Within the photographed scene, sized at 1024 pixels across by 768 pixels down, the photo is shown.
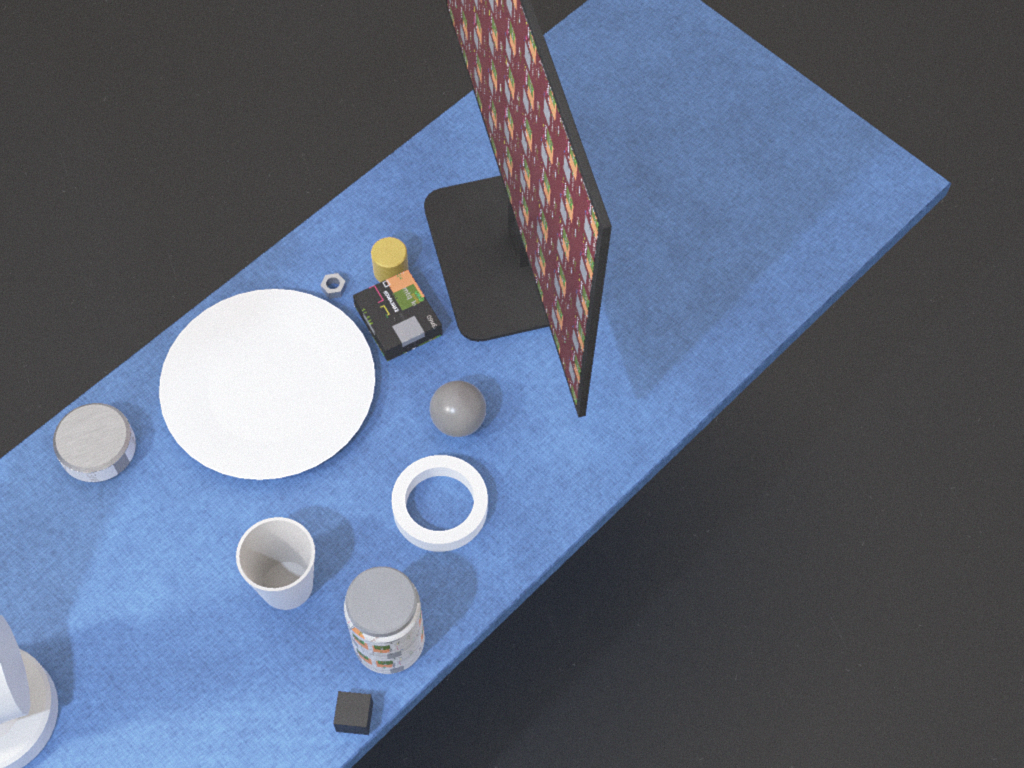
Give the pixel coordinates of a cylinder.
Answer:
(389, 258)

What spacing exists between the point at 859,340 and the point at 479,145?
0.88 m

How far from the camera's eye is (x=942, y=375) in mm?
2387

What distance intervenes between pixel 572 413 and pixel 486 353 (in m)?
0.13

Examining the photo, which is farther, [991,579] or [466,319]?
[991,579]

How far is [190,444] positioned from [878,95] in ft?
5.18

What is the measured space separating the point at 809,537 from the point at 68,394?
1.21 metres

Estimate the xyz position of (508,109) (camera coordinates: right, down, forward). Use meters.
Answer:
(-0.004, -0.286, 1.506)

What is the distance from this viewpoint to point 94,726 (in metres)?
1.49

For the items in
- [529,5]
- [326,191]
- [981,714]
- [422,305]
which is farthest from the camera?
[326,191]

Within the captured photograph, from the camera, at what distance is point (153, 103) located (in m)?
2.62

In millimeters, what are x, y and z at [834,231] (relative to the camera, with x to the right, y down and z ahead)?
(396, -187, 1779)

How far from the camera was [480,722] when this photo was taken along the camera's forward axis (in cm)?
211.1

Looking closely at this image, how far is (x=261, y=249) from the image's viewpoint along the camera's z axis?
2480mm

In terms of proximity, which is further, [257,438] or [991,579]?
[991,579]

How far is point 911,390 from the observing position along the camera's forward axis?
237.4cm

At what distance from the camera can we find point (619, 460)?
5.354 feet

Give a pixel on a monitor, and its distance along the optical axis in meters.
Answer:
[536,194], 1.459 meters

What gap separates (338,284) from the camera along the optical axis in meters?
1.73
